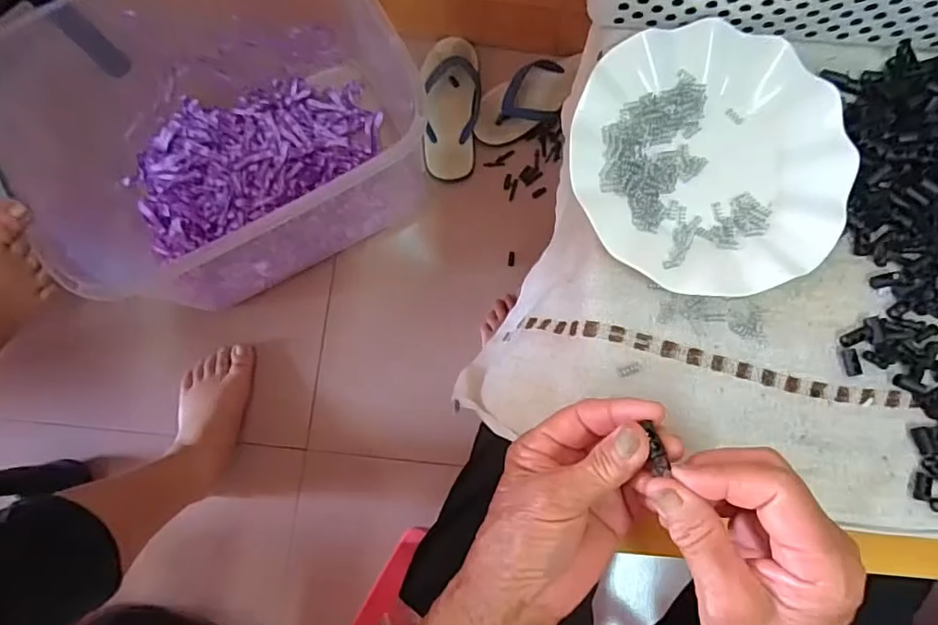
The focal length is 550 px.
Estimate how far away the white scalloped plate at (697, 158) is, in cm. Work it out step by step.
Endpoints: (568, 158), (860, 158)
True size ≈ 19.5 cm
Apparent size = 860 − 568 = 292 px
Depth = focal length × true size / apparent size = 550 × 19.5 / 292 = 36.7 cm
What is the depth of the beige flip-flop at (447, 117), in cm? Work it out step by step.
Endpoints: (449, 36), (454, 182)
True size ≈ 23.5 cm
Apparent size = √((454 − 449)² + (182 − 36)²) = 146 px
Depth = focal length × true size / apparent size = 550 × 23.5 / 146 = 88.5 cm
